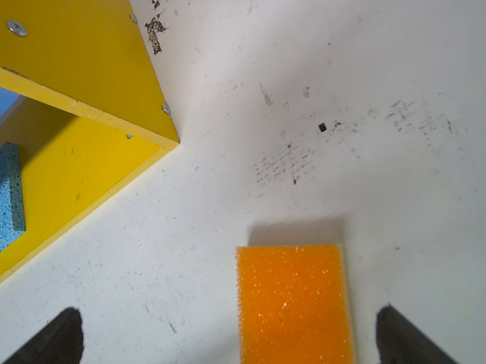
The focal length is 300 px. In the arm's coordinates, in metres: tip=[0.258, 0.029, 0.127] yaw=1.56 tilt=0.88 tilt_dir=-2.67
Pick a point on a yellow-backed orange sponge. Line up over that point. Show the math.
Yellow-backed orange sponge: at (295, 327)
Going straight down, the gripper lands at: (310, 289)
Error right in the image ≈ -0.011 m
Error up in the image ≈ -0.021 m
Image right, in the arm's axes = (cos(yaw), sin(yaw)) = (cos(1.56), sin(1.56)) = (0.011, 1.000)
Image up, in the arm's axes = (-sin(yaw), cos(yaw)) = (-1.000, 0.011)
Move = error right · image right + error up · image up = -0.011 · (0.011, 1.000) + (-0.021) · (-1.000, 0.011) = (0.021, -0.011) m
New position = tip + move = (0.258, 0.029) + (0.021, -0.011) = (0.279, 0.018) m
Length of the move = √(0.021² + (-0.011)²) = 0.024 m
Lined up before the move (within 0.02 m)? 0.024 ≥ 0.02, so no
